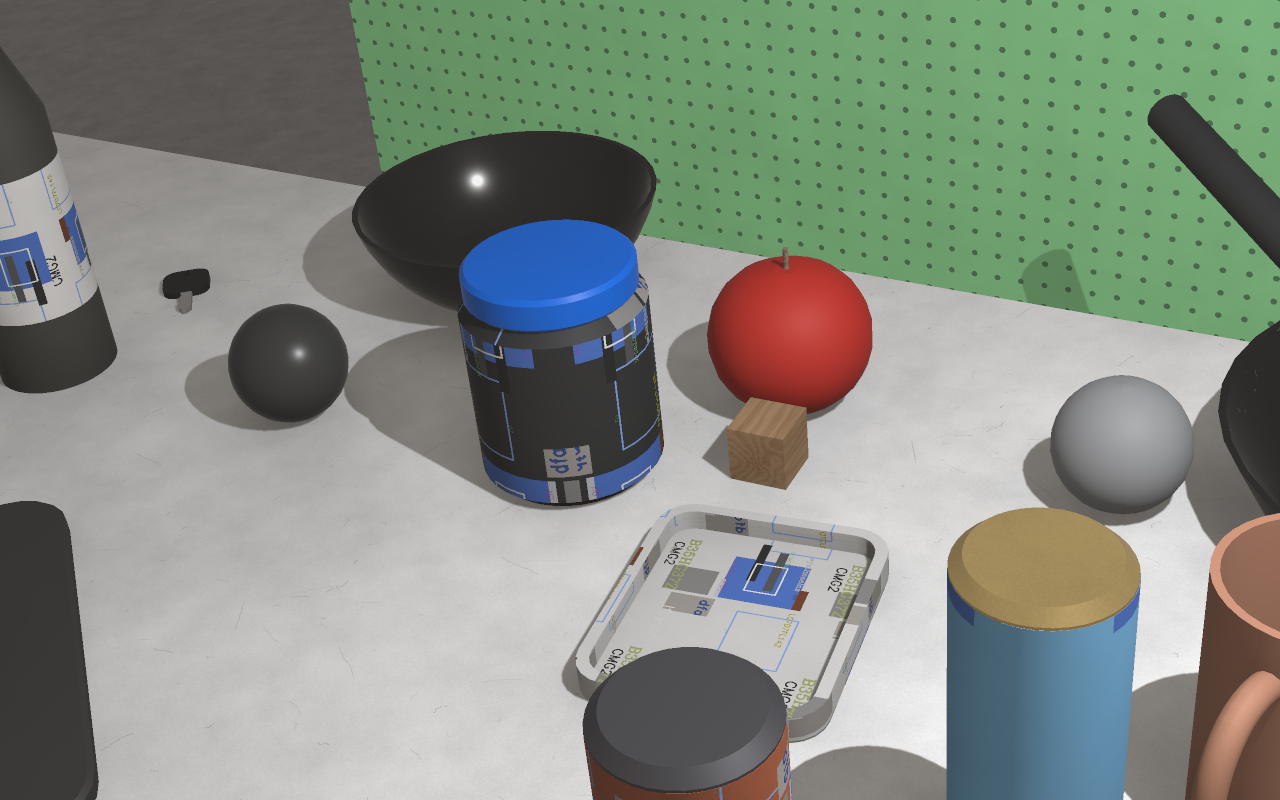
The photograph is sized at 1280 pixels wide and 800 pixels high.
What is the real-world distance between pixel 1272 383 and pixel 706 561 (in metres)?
0.253

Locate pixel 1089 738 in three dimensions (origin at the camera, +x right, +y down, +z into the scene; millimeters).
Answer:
(127, 96, 485)

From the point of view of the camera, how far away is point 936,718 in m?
0.620

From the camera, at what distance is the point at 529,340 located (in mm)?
703

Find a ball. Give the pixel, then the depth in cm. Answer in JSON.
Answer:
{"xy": [1122, 444], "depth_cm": 67.5}

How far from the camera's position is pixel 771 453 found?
738 millimetres

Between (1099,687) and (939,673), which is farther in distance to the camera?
(939,673)

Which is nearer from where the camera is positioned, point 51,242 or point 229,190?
point 51,242

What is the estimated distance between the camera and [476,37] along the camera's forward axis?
1392 mm

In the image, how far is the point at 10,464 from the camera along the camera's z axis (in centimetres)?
82.2

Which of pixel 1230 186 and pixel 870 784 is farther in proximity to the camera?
pixel 1230 186

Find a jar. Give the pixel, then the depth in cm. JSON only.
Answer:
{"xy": [561, 361], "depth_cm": 70.4}

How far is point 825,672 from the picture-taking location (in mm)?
628

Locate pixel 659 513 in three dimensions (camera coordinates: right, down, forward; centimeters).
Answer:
(0.8, 4.9, 74.0)

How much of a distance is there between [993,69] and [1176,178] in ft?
0.472

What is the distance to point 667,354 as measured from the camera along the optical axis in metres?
0.851

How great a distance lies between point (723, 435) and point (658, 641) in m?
0.147

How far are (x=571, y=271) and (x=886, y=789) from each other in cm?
25.0

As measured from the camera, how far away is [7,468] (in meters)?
0.819
